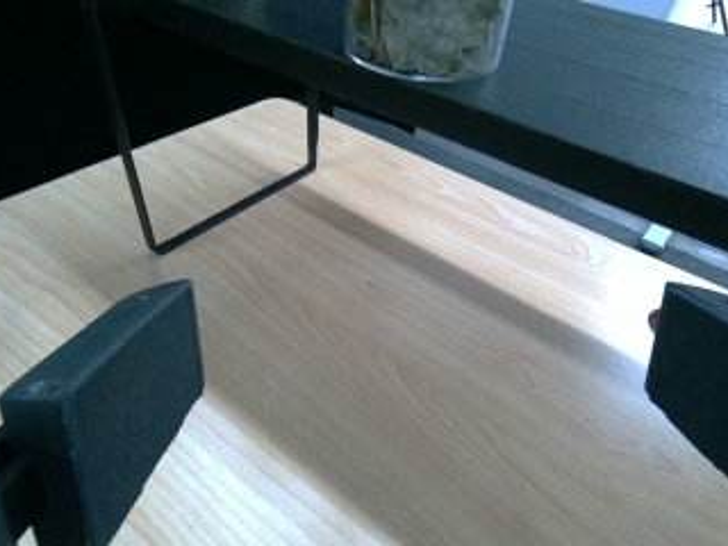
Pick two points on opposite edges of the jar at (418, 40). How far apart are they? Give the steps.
Real span ≈ 5.9 cm
Endpoints: (346, 40), (501, 40)
Span in pixels = 501 − 346 = 155 px
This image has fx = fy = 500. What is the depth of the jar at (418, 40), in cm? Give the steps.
Distance = focal length × real span ÷ span in pixels = 500 × 5.9 ÷ 155 = 19.0 cm
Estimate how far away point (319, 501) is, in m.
0.279
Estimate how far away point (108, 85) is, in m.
0.325
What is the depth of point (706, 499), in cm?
29.8
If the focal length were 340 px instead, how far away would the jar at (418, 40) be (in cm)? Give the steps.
Distance = focal length × real span ÷ span in pixels = 340 × 5.9 ÷ 155 = 12.9 cm
